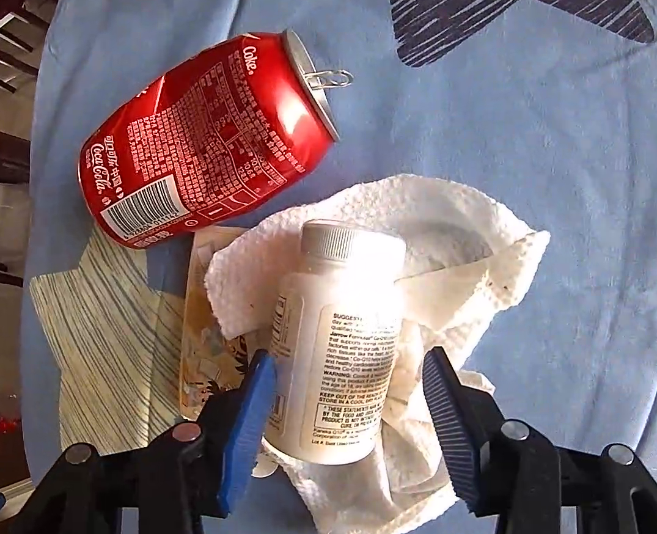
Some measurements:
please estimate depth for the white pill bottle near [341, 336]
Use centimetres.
around 11.7 cm
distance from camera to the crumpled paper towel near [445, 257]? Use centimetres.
around 14.2 cm
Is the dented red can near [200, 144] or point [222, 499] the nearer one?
point [222, 499]
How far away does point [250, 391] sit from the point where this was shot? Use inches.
around 3.9 in
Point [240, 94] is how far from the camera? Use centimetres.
around 12.0 cm
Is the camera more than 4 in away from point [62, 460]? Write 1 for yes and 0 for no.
0
